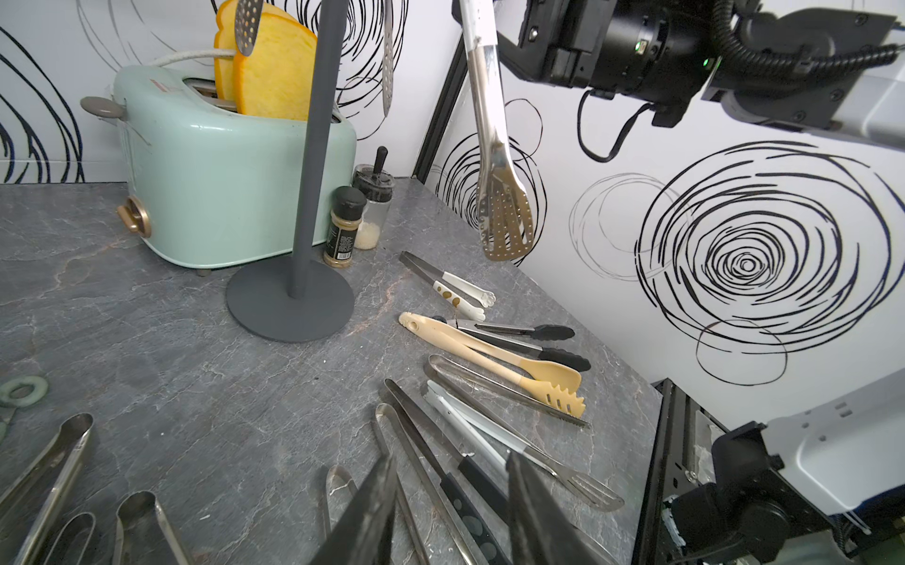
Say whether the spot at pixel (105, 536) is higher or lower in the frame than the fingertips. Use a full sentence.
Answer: In the frame, the spot at pixel (105, 536) appears lower than the fingertips.
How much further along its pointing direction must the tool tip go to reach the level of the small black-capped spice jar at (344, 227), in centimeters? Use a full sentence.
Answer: To be level with the small black-capped spice jar at (344, 227), the gripper must still advance 34.6 cm.
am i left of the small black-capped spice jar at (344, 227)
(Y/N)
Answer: N
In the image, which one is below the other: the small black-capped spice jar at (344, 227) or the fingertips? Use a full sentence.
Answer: The fingertips appear below the small black-capped spice jar at (344, 227) in the image.
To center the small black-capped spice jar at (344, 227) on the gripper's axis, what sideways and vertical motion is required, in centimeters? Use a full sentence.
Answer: In the gripper's frame, pointing the fingers straight at the small black-capped spice jar at (344, 227) calls for a shift of 13.9 cm left and 3.7 cm down.
